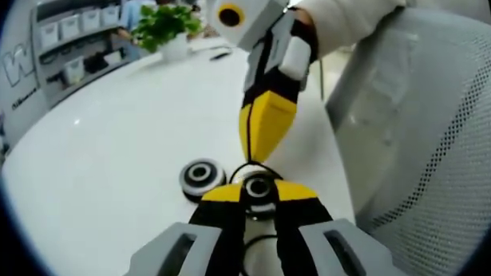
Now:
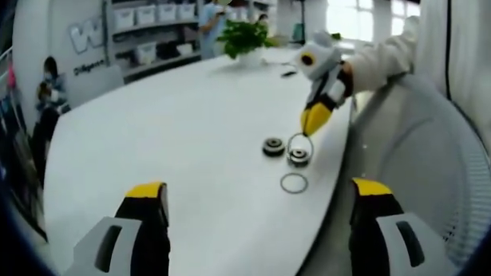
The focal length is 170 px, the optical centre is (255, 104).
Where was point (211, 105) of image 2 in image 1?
[117, 116]
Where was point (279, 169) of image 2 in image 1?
hidden
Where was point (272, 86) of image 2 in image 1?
[200, 75]
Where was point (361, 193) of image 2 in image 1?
on the gripper
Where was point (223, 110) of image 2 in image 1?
[128, 120]
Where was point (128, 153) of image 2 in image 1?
out of view
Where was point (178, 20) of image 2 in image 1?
[102, 26]
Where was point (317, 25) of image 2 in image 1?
hidden
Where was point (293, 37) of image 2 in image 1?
hidden
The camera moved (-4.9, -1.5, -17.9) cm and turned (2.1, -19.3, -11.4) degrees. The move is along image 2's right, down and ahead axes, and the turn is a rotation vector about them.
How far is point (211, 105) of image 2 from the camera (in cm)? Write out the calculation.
Same point in image 1: (117, 116)
Lens distortion: too large to triangulate
Estimated depth ≈ 53.8 cm
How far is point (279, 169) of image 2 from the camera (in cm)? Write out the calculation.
Same point in image 1: hidden, so can't triangulate
Estimated depth ≈ 28.3 cm
